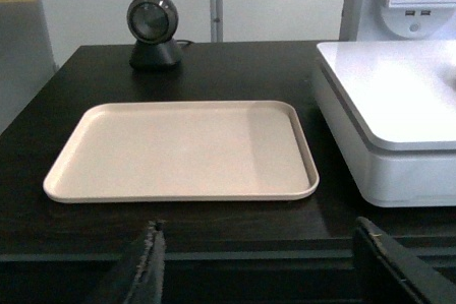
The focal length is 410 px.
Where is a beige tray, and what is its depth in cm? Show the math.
Position in the image: (145, 152)
Endpoints: (61, 152), (307, 150)
Size in pixels = √((307 − 61)² + (152 − 150)²) = 246 px
Physical size ≈ 30.1 cm
Depth = focal length × physical size ÷ size in pixels = 410 × 30.1 ÷ 246 = 50.2 cm
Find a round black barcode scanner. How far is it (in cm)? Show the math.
Position in the image: (152, 16)
Endpoints: (131, 33), (175, 30)
Size in pixels = √((175 − 131)² + (33 − 30)²) = 44 px
Physical size ≈ 7.9 cm
Depth = focal length × physical size ÷ size in pixels = 410 × 7.9 ÷ 44 = 73.6 cm
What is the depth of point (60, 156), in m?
0.490
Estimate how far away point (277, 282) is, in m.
0.396
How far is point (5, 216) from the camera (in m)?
0.421
